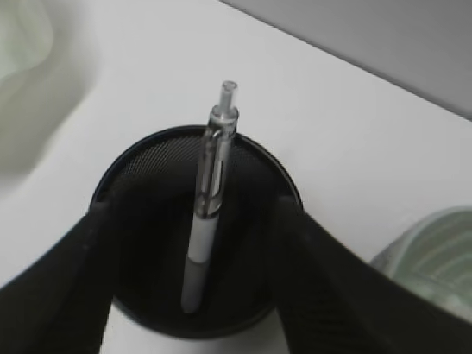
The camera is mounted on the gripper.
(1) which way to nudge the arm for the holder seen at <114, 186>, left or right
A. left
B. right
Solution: A.
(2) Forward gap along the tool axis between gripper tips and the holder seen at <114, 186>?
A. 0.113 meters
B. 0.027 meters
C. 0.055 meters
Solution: C.
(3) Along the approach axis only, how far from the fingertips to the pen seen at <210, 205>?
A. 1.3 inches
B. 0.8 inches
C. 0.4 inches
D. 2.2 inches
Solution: A.
